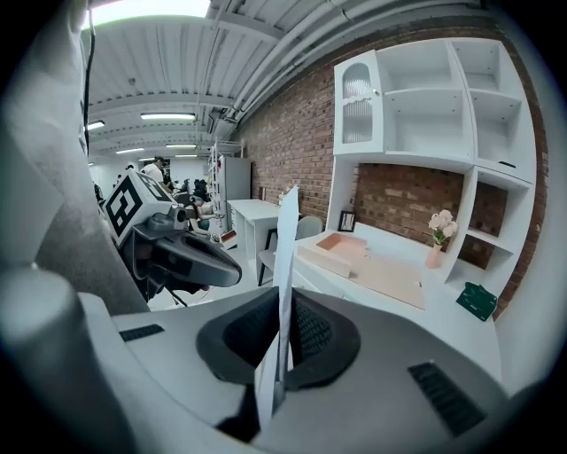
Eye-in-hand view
- the point at [236, 165]-to-point at [181, 134] depth gap: 127 cm
- range to the point at [211, 135]: 383 cm
- the point at [225, 214] vs the point at [177, 122] nearer: the point at [225, 214]
- the point at [228, 138] z-depth: 409 cm
- Euclidean the point at [181, 134]–the point at [225, 214]: 422 cm
- the point at [228, 138] to the point at [207, 270] dist: 532 cm
- the point at [207, 270] z distance from camera: 14 cm
